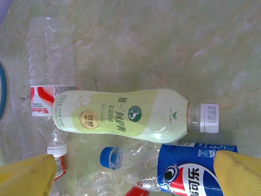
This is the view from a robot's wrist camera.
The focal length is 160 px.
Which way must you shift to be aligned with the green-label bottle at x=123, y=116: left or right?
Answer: For the green-label bottle at x=123, y=116, it's left.
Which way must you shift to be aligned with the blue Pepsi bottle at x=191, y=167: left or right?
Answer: For the blue Pepsi bottle at x=191, y=167, it's right.
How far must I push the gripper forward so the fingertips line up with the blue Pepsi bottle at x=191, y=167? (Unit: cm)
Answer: The blue Pepsi bottle at x=191, y=167 is 4.5 cm ahead.
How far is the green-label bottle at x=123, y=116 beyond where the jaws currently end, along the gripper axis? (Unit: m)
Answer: Approx. 0.086 m.
